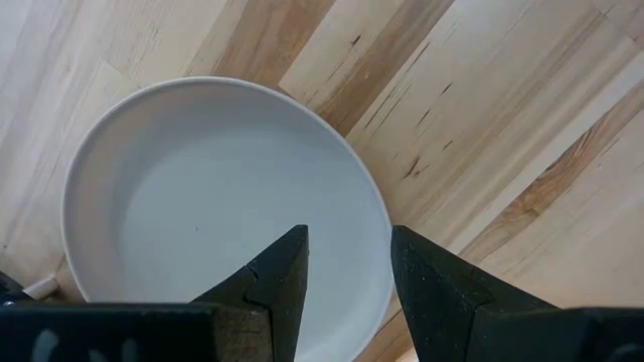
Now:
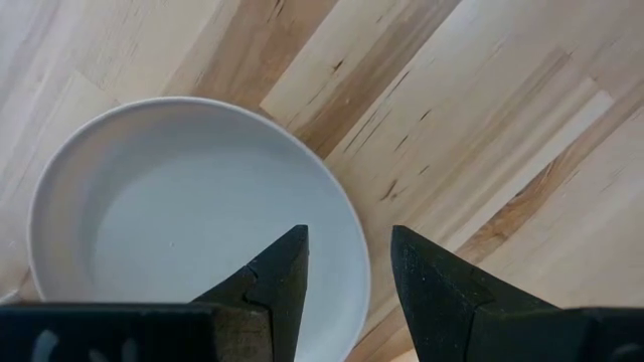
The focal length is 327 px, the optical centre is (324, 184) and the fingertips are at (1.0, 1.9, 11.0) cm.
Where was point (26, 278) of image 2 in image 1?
[62, 263]
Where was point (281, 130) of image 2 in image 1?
[301, 107]
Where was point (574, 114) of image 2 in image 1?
[610, 78]
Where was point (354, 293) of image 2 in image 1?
[375, 281]
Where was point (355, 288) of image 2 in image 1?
[378, 271]
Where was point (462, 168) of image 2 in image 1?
[488, 141]
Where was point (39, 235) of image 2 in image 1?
[72, 222]
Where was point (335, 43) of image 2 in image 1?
[352, 18]
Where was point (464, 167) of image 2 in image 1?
[490, 140]
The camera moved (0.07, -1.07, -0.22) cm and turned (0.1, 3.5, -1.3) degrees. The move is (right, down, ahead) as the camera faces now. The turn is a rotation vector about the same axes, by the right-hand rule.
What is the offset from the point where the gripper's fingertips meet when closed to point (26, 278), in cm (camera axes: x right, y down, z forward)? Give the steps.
Match in image 1: (62, 263)
Lens distortion: small
With the camera's turn undone = (62, 263) rotated by (-0.1, -3.5, 1.3) degrees = (25, 261)
Shift in y = 261 - 278 = -17 px
Pixels from centre = 261 - 184 = 77 px
Depth = (focal length * move down - pixels from centre * move ahead) / shift = (327 * (-1.07) - 77 * (-0.22)) / (-17) = (-349.89 - (-16.94)) / (-17) = -332.95 / (-17) = 19.6 cm
Right of the camera ≈ -18.1 cm
Down from the camera ≈ 5.7 cm
From the fingertips = (right, down, depth) - fingertips = (-18.1, 5.7, 19.6) - (1.0, 1.9, 11.0) = (-19.1, 3.8, 8.6) cm
Would the fingertips close on that exact spot? no
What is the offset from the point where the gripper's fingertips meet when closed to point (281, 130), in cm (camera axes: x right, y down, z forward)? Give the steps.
Match in image 1: (301, 107)
Lens distortion: small
With the camera's turn undone = (301, 107) rotated by (-0.1, -3.5, 1.3) degrees = (283, 106)
Shift in y = 106 - 130 = -24 px
Pixels from centre = 106 - 184 = -78 px
Depth = (focal length * move down - pixels from centre * move ahead) / shift = (327 * (-1.07) - (-78) * (-0.22)) / (-24) = (-349.89 - 17.16) / (-24) = -367.05 / (-24) = 15.3 cm
Right of the camera = (x - centre x) * depth / focal length = (281 - 324) * 15.3 / 327 = -2.0 cm
Down from the camera = (y - centre y) * depth / focal length = (130 - 184) * 15.3 / 327 = -2.5 cm
From the fingertips = (right, down, depth) - fingertips = (-2.0, -2.5, 15.3) - (1.0, 1.9, 11.0) = (-3.0, -4.4, 4.3) cm
Would the fingertips close on that exact spot? no
